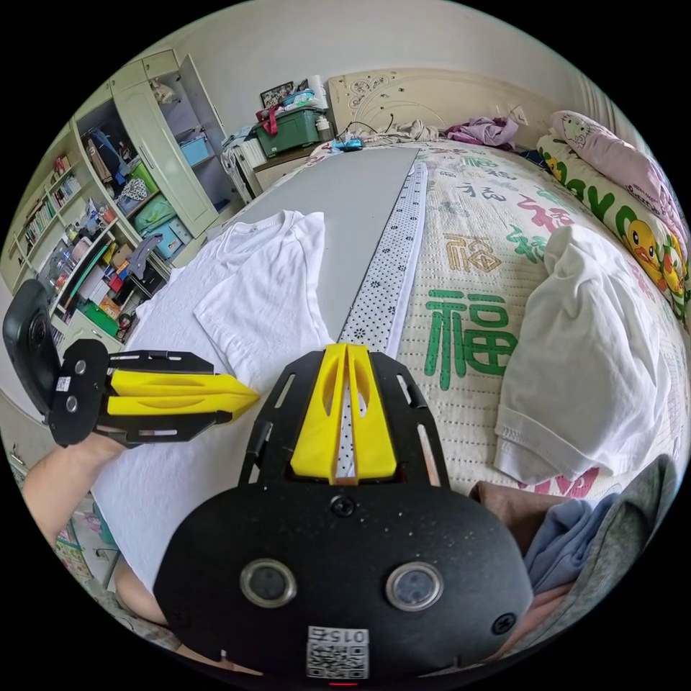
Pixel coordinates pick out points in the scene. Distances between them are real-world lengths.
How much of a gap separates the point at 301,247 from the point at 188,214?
2802mm

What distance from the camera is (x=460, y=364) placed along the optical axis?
0.633 feet

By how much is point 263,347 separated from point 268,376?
0.043m

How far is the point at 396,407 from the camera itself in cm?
7.8

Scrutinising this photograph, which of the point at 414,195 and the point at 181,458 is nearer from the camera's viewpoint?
the point at 181,458

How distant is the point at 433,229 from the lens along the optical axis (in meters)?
0.309

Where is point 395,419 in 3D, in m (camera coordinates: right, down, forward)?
(0.019, 0.027, 0.074)

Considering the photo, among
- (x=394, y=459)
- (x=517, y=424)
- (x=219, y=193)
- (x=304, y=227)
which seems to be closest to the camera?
(x=394, y=459)

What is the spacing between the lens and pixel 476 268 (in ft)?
0.817

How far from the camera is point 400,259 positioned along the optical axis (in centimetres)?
27.8

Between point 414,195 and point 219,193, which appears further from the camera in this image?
point 219,193

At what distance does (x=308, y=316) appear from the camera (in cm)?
25.3

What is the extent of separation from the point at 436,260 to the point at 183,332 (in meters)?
0.457

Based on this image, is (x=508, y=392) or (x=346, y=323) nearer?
(x=508, y=392)

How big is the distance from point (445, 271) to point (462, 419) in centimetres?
20.3

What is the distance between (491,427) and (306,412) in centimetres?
17.9

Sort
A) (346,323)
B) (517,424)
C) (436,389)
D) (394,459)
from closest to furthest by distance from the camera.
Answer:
(394,459) → (517,424) → (436,389) → (346,323)

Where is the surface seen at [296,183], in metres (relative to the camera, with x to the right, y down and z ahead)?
(-0.204, -0.687, 0.660)

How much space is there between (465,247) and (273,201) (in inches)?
25.74

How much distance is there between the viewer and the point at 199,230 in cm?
197.3

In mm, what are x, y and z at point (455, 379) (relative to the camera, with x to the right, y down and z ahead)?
(112, 31, 187)

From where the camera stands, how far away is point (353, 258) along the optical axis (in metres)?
0.298

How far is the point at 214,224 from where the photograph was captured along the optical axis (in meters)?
2.126
